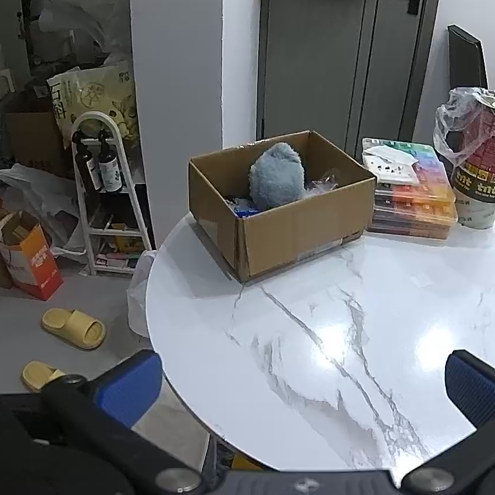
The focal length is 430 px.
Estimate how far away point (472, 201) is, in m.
0.640
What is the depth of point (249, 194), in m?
0.644
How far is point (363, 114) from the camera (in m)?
2.085
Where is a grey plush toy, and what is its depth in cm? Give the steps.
Location: (277, 175)
Opposite edges: (249, 183), (303, 167)
Span in the image = sqrt((303 - 249)^2 + (183 - 167)^2) = 56 px
Actual span: about 7.8 cm
Distance from the camera = focal length * actual span / span in the image = 430 * 7.8 / 56 = 59.9 cm
